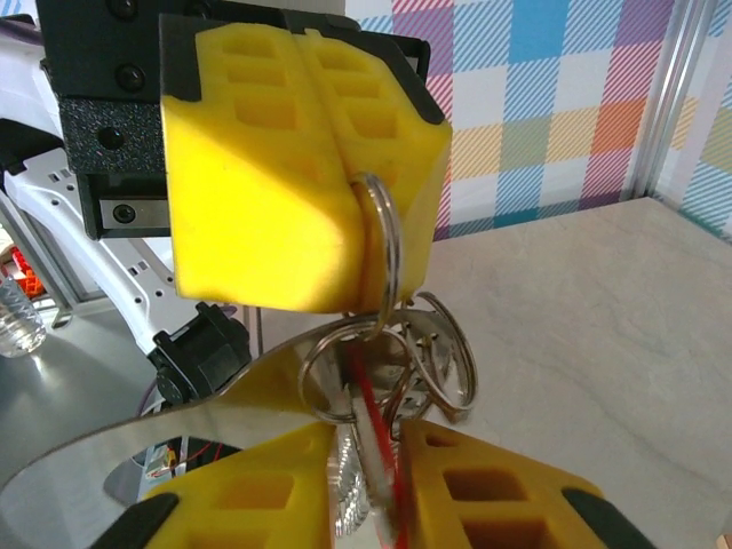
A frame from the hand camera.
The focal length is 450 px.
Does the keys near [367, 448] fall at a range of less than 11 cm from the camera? yes
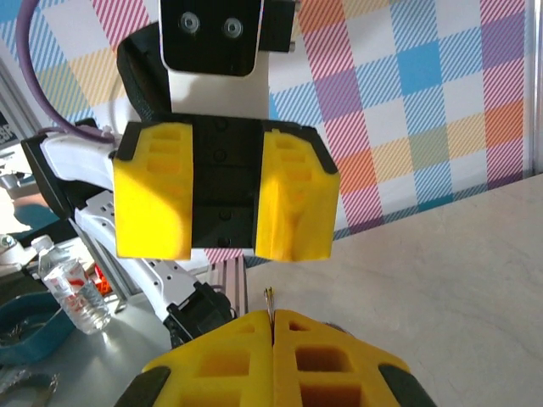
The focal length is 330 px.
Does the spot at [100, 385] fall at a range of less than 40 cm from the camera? no
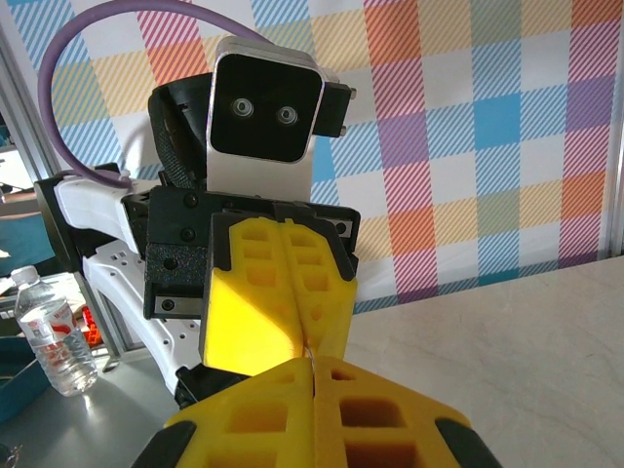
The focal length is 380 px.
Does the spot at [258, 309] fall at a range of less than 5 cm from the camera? no
